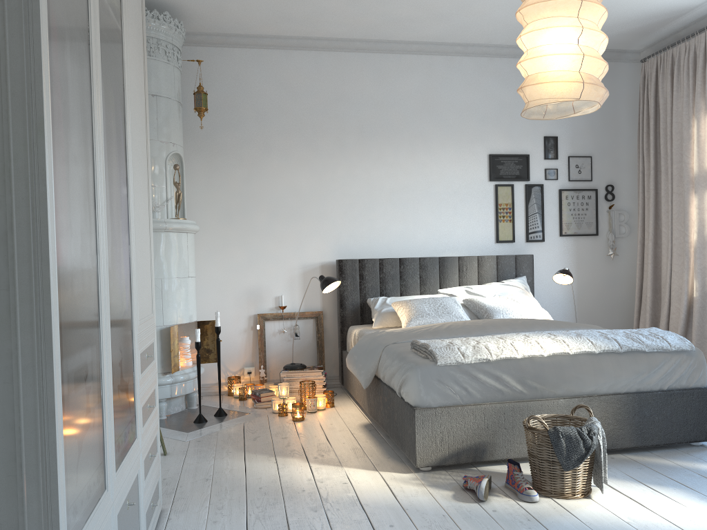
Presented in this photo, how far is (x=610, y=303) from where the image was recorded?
550 cm

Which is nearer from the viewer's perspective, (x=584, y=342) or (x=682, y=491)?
(x=682, y=491)

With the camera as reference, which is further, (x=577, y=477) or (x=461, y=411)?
(x=461, y=411)

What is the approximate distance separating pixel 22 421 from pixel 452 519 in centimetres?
175

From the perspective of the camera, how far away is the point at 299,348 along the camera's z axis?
16.4 ft

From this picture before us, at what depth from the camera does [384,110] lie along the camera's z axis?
509cm

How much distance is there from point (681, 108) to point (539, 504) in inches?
142

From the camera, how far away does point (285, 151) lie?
4.94 metres

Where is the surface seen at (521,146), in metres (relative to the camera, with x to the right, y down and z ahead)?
(1.46, -1.13, 5.32)

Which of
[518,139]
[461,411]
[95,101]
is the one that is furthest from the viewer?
[518,139]

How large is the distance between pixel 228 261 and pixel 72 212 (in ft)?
9.40

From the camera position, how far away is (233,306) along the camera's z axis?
4.89m

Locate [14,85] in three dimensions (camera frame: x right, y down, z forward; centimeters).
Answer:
(-63, -35, 114)

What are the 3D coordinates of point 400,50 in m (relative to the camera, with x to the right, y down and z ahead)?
(0.39, -1.87, 5.06)

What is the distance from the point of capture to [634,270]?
18.2 ft

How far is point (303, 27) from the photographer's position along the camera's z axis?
467 cm

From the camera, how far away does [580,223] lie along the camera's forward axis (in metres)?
5.42

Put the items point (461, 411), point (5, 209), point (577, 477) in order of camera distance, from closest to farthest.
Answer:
point (5, 209) < point (577, 477) < point (461, 411)

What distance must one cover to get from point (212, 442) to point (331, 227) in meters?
2.10

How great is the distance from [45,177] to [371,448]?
2566 mm

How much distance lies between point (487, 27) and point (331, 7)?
1.28 metres

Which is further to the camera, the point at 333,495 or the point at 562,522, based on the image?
the point at 333,495

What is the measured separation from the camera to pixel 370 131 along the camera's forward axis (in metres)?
5.07
